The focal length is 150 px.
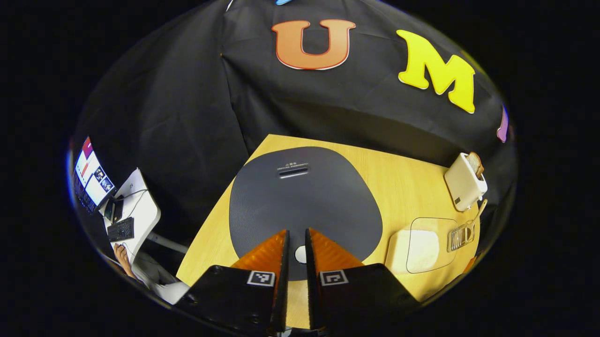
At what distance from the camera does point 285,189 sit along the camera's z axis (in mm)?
216

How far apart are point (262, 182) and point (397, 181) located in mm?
449

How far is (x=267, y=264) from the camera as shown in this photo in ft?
0.275

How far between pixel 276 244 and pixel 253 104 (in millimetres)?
704

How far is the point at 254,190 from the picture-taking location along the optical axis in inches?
8.50

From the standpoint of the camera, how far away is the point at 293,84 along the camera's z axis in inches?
18.51

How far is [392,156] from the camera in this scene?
52.2cm

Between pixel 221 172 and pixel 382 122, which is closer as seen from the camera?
pixel 382 122

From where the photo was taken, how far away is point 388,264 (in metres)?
0.231

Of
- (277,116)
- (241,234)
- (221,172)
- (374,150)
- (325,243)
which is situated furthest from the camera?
(221,172)

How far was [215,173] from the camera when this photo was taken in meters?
0.812

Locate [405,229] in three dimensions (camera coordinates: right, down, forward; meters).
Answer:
(0.253, 0.160, 0.262)

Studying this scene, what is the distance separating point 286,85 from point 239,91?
0.279m

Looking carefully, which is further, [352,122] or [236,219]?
[352,122]

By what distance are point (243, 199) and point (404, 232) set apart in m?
0.352

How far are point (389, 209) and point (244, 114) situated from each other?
78.2 centimetres

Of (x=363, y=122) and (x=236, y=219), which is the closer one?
(x=236, y=219)

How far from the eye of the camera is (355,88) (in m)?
0.396

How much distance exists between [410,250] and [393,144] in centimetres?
44.4

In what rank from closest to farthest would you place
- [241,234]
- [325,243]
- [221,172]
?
[325,243]
[241,234]
[221,172]

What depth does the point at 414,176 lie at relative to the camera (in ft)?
1.438

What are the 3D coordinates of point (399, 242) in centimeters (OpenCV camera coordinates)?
(23.2, 19.0, 24.8)

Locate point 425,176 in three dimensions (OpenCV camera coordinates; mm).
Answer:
(498, 30, 432)
